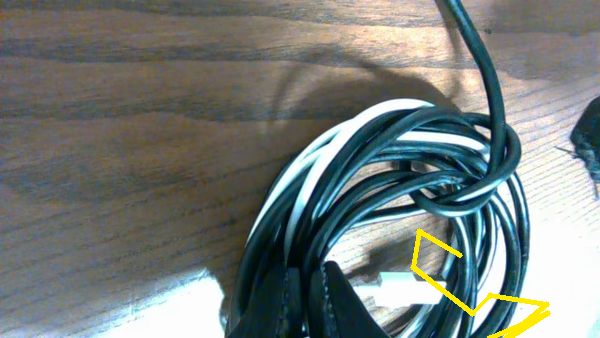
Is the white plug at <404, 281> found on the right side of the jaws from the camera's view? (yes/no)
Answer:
Yes.
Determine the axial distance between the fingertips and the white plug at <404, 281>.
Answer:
0.019 metres.
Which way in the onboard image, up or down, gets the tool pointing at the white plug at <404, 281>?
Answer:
Down.
